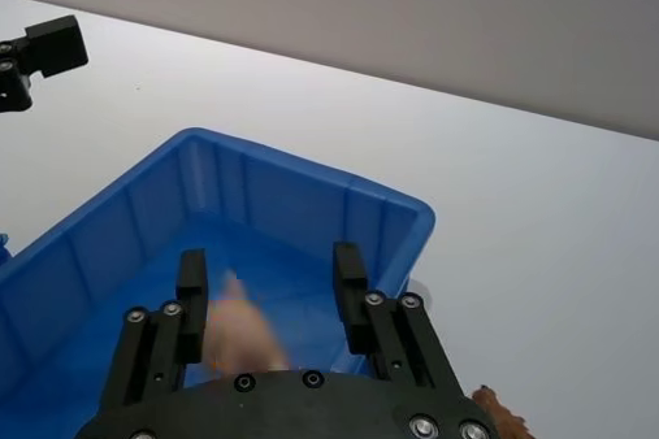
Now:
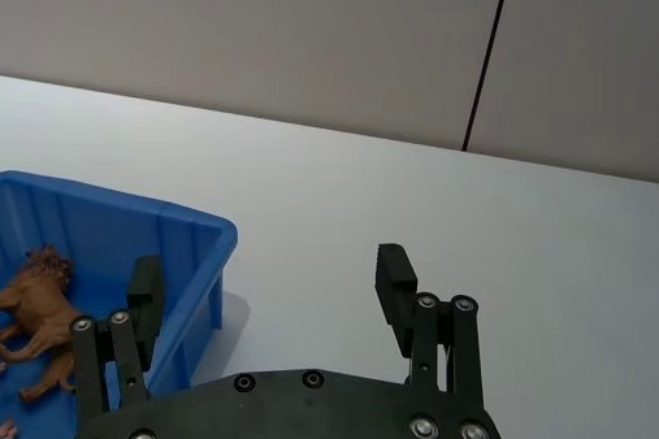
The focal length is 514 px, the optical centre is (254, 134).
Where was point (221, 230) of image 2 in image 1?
[417, 213]
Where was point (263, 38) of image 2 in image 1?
[449, 2]
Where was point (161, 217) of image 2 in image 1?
[350, 191]
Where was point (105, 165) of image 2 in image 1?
[274, 127]
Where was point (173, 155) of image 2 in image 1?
[342, 122]
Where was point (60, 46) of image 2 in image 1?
[230, 4]
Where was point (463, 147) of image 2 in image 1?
out of view
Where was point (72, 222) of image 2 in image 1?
[254, 185]
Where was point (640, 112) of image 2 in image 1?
out of view
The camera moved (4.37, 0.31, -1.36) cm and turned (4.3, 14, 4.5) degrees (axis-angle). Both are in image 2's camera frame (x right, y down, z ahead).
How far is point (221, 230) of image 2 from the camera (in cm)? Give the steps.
Same point in image 1: (417, 213)
Lens distortion: small
Corrected for the turn = (417, 213) rotated by (-4.3, -14, -4.5) degrees = (294, 241)
Shift in x = 294 - 221 = 73 px
Pixels from centre = 294 - 254 = 40 px
Depth = (focal length * move right - pixels from centre * move ahead) / shift = (514 * 4.37 - 40 * (-1.36)) / 73 = (2246.18 - (-54.4)) / 73 = 2300.58 / 73 = 31.5 cm
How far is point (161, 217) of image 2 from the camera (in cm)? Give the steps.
Same point in image 1: (350, 191)
Lens distortion: small
Corrected for the turn = (350, 191) rotated by (-4.3, -14, -4.5) degrees = (229, 227)
Shift in x = 229 - 161 = 68 px
Pixels from centre = 229 - 254 = -25 px
Depth = (focal length * move right - pixels from centre * move ahead) / shift = (514 * 4.37 - (-25) * (-1.36)) / 68 = (2246.18 - 34) / 68 = 2212.18 / 68 = 32.5 cm
